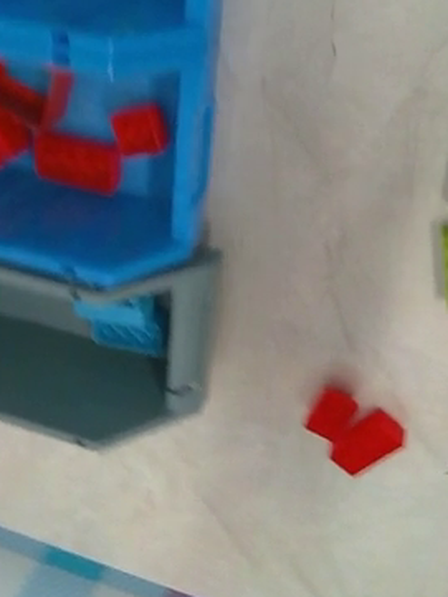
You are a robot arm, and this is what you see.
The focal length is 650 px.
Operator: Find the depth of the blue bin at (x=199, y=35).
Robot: 377mm.
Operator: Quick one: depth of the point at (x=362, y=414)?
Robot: 573mm.
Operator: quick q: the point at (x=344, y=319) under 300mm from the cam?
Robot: No.
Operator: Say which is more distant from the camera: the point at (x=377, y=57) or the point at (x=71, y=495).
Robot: The point at (x=71, y=495).
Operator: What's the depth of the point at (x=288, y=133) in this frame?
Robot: 455mm.
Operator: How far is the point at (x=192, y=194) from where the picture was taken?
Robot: 448mm.
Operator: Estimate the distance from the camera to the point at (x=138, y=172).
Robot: 503mm.
